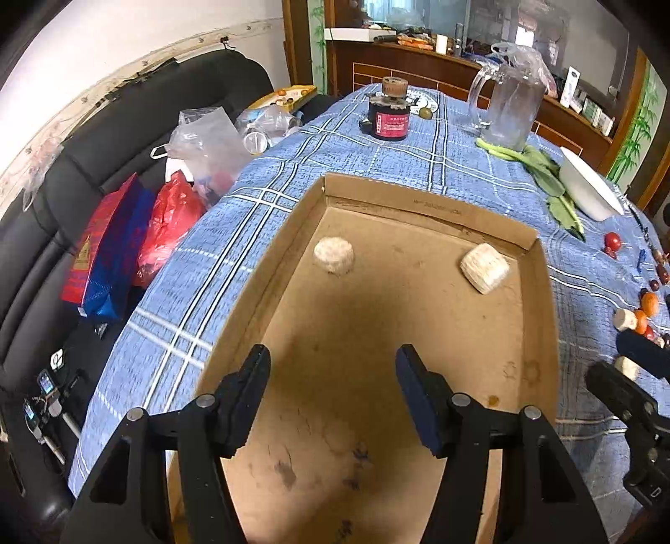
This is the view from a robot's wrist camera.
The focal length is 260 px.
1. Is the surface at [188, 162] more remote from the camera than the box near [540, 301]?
Yep.
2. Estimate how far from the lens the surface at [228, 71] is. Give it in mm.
736 millimeters.
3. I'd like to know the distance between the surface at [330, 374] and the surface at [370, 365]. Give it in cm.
2.6 centimeters.
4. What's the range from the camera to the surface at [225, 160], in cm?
56.1 centimeters.
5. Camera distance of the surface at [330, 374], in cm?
15.5 centimeters.
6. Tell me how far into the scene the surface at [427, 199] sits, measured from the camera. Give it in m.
0.195 meters.
